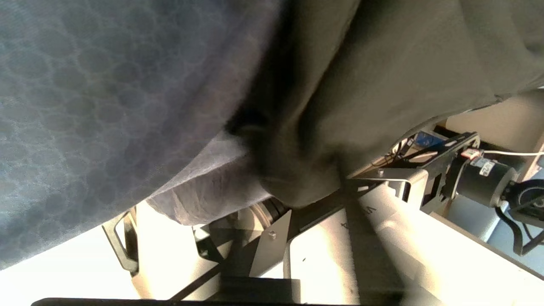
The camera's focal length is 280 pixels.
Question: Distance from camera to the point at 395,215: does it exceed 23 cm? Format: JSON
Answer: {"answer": true}

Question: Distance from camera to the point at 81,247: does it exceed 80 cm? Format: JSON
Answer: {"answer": false}

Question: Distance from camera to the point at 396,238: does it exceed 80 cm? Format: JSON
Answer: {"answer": false}

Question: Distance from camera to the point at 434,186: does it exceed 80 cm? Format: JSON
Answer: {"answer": false}

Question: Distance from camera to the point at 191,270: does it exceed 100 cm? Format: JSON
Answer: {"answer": false}

